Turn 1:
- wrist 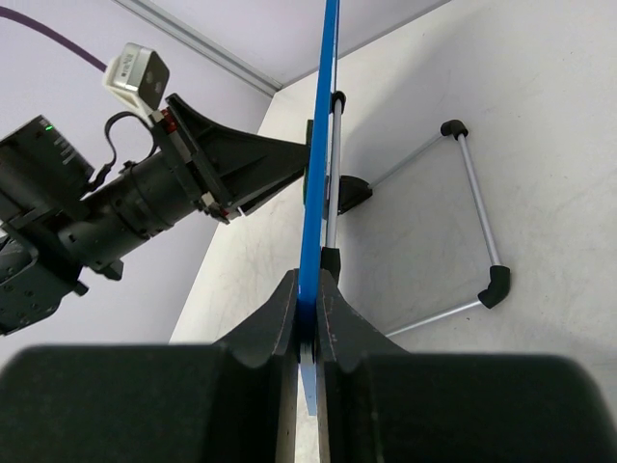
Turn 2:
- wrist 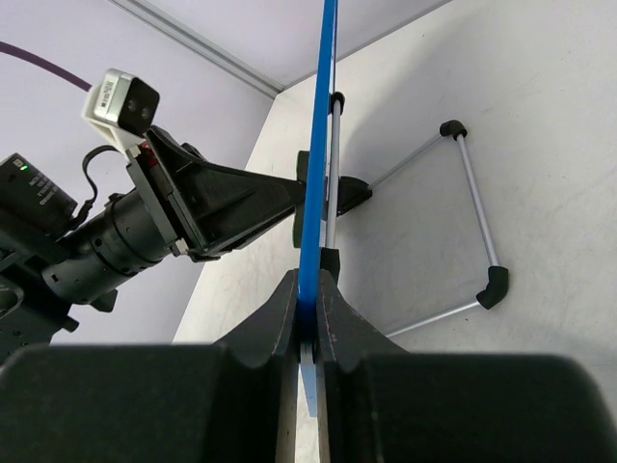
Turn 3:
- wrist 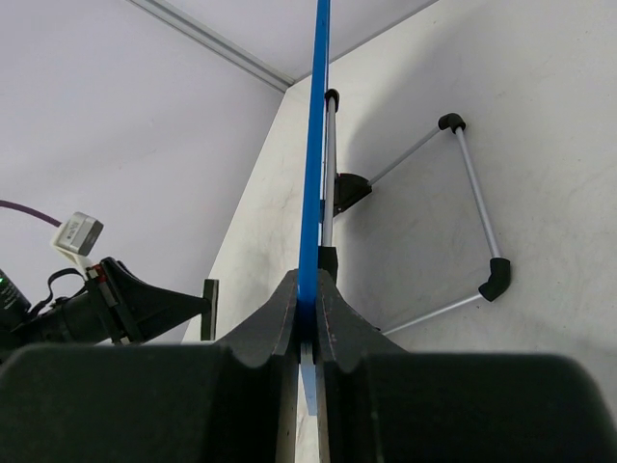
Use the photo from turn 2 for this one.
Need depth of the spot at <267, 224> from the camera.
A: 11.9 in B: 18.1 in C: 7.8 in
A: 11.9 in
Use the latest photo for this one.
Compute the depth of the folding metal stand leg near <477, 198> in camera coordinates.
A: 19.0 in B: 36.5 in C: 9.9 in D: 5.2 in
C: 9.9 in
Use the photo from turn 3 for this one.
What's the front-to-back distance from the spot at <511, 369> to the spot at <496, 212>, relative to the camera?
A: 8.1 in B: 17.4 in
A: 8.1 in
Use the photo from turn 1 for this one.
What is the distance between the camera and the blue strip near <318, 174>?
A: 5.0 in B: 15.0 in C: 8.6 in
A: 5.0 in
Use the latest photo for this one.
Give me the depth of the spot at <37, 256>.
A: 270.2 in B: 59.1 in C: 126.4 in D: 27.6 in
D: 27.6 in
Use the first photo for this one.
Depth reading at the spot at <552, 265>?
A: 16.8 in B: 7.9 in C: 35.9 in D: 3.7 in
B: 7.9 in
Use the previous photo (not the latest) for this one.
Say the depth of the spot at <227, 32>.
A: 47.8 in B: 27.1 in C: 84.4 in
B: 27.1 in
